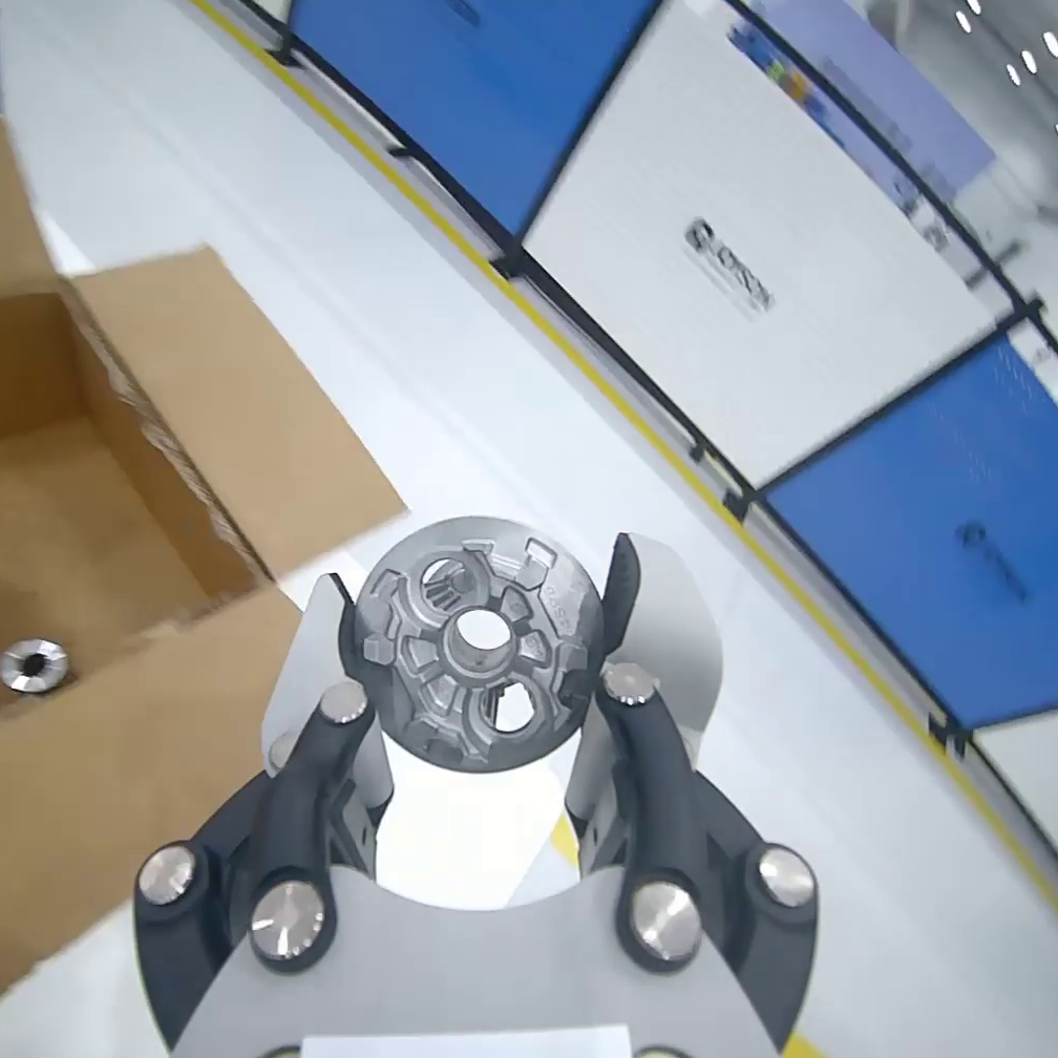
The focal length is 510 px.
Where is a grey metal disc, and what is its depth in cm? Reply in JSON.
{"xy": [466, 703], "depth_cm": 11.1}
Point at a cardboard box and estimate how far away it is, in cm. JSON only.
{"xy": [102, 465], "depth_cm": 46.6}
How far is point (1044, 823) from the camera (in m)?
2.169
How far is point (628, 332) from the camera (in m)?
2.161
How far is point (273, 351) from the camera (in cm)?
42.0
